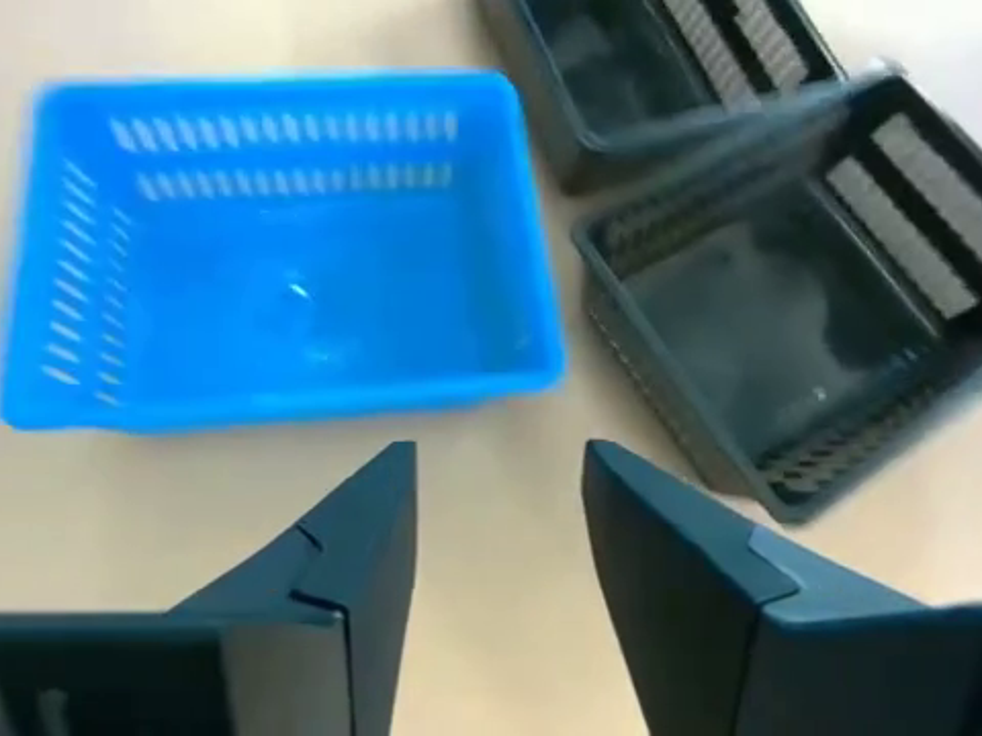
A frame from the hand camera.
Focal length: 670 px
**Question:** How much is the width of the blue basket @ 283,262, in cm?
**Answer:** 14.6 cm

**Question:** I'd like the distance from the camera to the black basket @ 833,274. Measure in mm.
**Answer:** 271 mm

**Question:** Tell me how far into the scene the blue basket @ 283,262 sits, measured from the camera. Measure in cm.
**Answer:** 24.9 cm

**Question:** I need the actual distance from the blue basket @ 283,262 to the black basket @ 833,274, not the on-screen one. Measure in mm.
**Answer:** 221 mm

